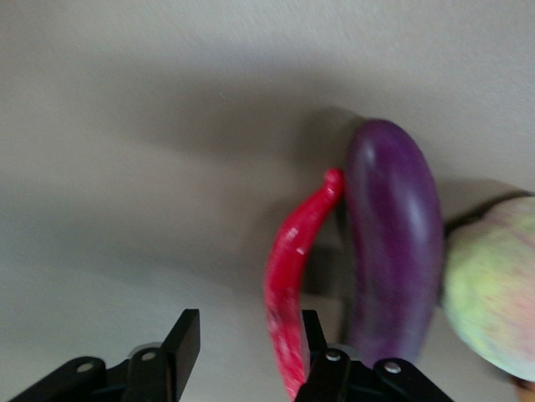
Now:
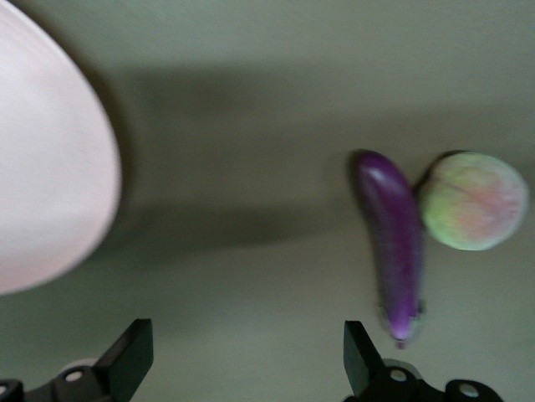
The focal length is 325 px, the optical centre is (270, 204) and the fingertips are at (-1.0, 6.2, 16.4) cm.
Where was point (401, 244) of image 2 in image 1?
[390, 308]
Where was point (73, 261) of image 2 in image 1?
out of view
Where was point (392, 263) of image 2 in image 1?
[367, 332]
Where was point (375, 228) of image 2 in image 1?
[353, 262]
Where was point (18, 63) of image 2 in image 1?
out of view
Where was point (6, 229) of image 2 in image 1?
out of view
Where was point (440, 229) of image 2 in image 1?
[471, 308]
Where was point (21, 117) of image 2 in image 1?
out of view
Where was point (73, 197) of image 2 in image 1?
out of view
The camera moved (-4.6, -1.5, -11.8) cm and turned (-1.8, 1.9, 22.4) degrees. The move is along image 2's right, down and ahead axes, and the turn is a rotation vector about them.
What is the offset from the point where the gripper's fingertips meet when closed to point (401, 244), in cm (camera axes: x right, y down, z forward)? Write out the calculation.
In image 1: (390, 308)
Lens distortion: small
With the camera's turn undone = (390, 308) rotated by (1.8, -1.9, -22.4) degrees = (405, 246)
Shift in x = 405 - 401 = 4 px, too small to triangulate
Estimated depth ≈ 26.6 cm
Right of the camera = (x - centre x) · depth / focal length = (401 - 270) · 26.6 / 325 = 10.7 cm
Down from the camera = (y - centre y) · depth / focal length = (244 - 204) · 26.6 / 325 = 3.3 cm
From the fingertips = (right, down, depth) - fingertips = (10.7, 3.3, 26.6) - (-1.0, 6.2, 16.4) = (11.7, -2.9, 10.2) cm
Between the fingers? no
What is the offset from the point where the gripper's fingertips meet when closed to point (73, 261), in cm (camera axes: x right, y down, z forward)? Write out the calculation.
In image 1: out of view, so can't triangulate
Estimated depth ≈ 22.5 cm
Right of the camera = (x - centre x) · depth / focal length = (73 - 270) · 22.5 / 325 = -13.6 cm
Down from the camera = (y - centre y) · depth / focal length = (261 - 204) · 22.5 / 325 = 3.9 cm
From the fingertips = (right, down, depth) - fingertips = (-13.6, 3.9, 22.5) - (-1.0, 6.2, 16.4) = (-12.6, -2.3, 6.1) cm
Between the fingers? no
